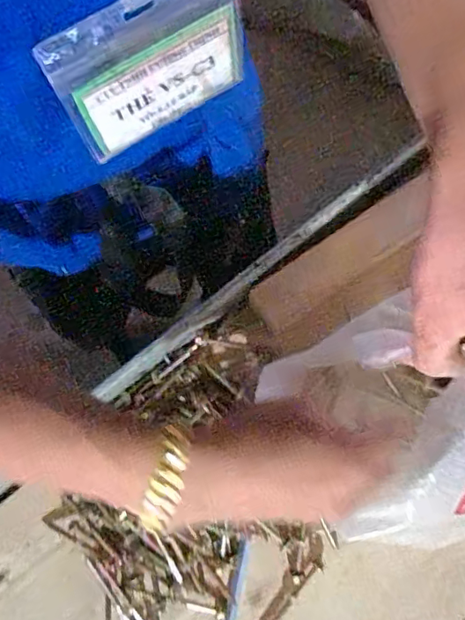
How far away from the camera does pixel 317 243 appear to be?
39.7cm

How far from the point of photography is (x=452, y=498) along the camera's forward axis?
290 millimetres

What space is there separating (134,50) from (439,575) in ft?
1.279

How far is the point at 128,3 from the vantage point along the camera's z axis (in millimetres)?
227

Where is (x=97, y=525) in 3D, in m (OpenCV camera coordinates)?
(-0.095, 0.149, 0.349)

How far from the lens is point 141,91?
0.881 feet

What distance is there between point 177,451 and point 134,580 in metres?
0.168

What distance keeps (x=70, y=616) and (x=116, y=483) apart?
0.585ft

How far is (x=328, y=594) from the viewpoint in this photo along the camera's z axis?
361 mm

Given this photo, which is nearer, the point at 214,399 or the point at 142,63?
the point at 142,63

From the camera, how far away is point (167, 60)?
26.3cm

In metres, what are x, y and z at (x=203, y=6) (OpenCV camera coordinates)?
(-0.015, -0.146, 0.249)

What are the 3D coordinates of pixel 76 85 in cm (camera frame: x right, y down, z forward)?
(-7.7, -10.9, 24.7)

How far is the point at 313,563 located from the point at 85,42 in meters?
0.351

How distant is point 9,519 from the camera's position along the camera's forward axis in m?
0.367

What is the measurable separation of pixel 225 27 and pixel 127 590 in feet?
1.159

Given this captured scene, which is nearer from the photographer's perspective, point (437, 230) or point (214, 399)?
point (437, 230)

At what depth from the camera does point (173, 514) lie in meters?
0.242

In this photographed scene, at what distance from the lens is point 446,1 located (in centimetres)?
26.7

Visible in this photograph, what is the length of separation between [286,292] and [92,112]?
0.661ft
